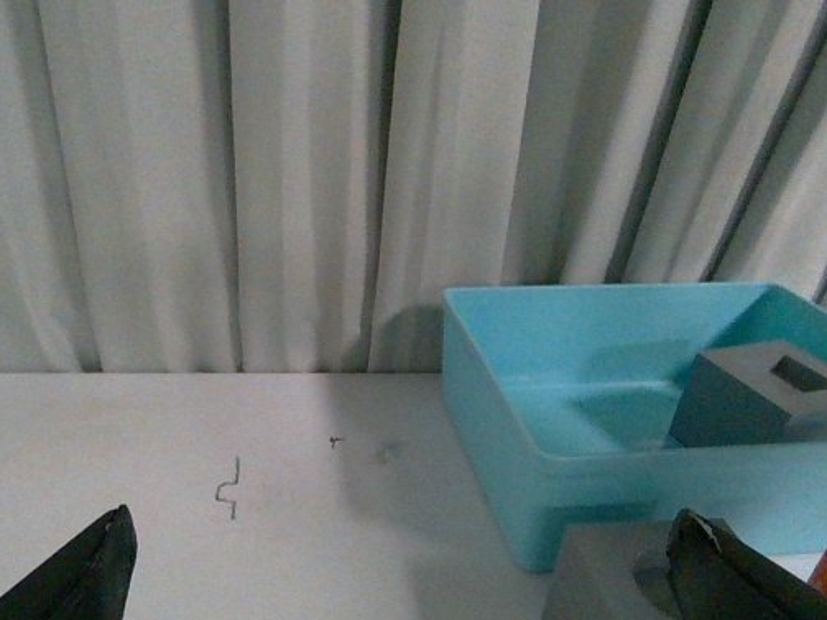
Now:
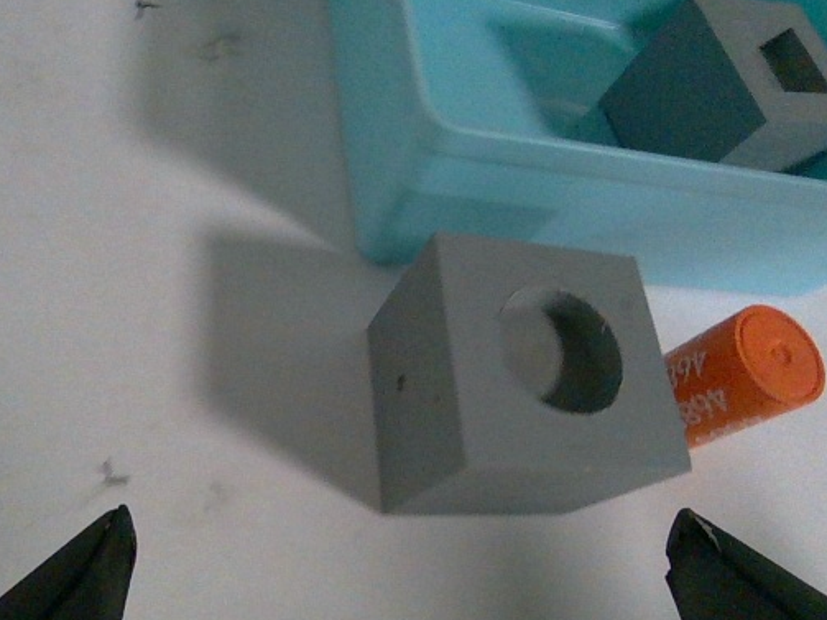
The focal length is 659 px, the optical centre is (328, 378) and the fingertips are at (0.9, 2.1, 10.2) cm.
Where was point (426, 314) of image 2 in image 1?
[581, 584]
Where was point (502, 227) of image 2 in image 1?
[617, 519]
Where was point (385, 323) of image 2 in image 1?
[552, 608]
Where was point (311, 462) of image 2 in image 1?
out of view
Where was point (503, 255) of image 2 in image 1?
[622, 531]
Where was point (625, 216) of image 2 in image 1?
[708, 495]
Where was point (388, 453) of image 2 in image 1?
out of view
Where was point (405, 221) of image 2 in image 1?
[544, 532]
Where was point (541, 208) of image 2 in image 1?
[643, 501]
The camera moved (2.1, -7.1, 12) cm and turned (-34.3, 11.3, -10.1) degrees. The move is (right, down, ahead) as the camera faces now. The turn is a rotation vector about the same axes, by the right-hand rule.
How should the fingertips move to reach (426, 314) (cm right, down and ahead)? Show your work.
Same point in image 1: (581, 584)
Lens distortion: small
Without the rotation = (581, 584) rotated by (34.3, -11.3, 10.1) degrees = (433, 206)
Shift in y = 206 - 314 = -108 px
Pixels from centre = 206 - 378 = -172 px
Depth = (focal length * move down - pixels from centre * move ahead) / shift = (659 * (-7.1) - (-172) * 12) / (-108) = (-4678.9 - (-2064)) / (-108) = -2614.9 / (-108) = 24.2 cm
Right of the camera = (x - centre x) * depth / focal length = (426 - 328) * 24.2 / 659 = 3.6 cm
Down from the camera = (y - centre y) * depth / focal length = (314 - 378) * 24.2 / 659 = -2.4 cm
From the fingertips = (right, down, depth) - fingertips = (3.6, -2.4, 24.2) - (0.9, 2.1, 10.2) = (2.7, -4.5, 14.0) cm
Is that point where the fingertips would close? no
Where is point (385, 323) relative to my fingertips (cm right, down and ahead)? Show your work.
Same point in image 1: (552, 608)
Lens distortion: small
Without the rotation = (552, 608) rotated by (34.3, -11.3, 10.1) degrees = (401, 223)
Shift in y = 223 - 323 = -100 px
Pixels from centre = 223 - 378 = -155 px
Depth = (focal length * move down - pixels from centre * move ahead) / shift = (659 * (-7.1) - (-155) * 12) / (-100) = (-4678.9 - (-1860)) / (-100) = -2818.9 / (-100) = 28.2 cm
Right of the camera = (x - centre x) * depth / focal length = (385 - 328) * 28.2 / 659 = 2.4 cm
Down from the camera = (y - centre y) * depth / focal length = (323 - 378) * 28.2 / 659 = -2.4 cm
From the fingertips = (right, down, depth) - fingertips = (2.4, -2.4, 28.2) - (0.9, 2.1, 10.2) = (1.5, -4.5, 18.0) cm
Is that point where the fingertips would close? no
